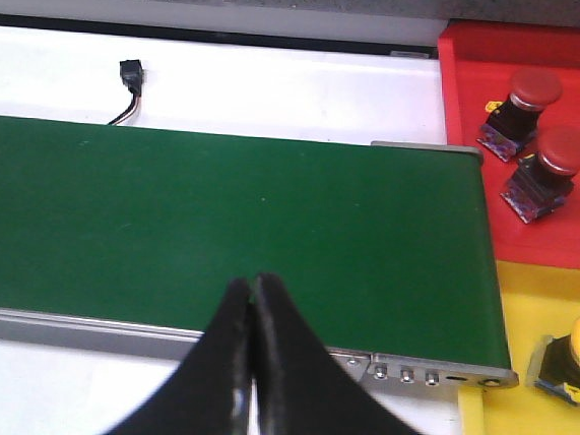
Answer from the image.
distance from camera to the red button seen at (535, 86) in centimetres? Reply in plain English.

The distance between the lens and the red button seen at (535, 86) is 38.4 cm.

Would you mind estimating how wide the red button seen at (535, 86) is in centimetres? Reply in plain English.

From the image, the width of the red button seen at (535, 86) is estimated at 3.6 cm.

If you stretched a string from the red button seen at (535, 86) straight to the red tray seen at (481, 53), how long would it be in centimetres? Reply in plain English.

Taking depth into account, the red button seen at (535, 86) and the red tray seen at (481, 53) are 12.6 cm apart.

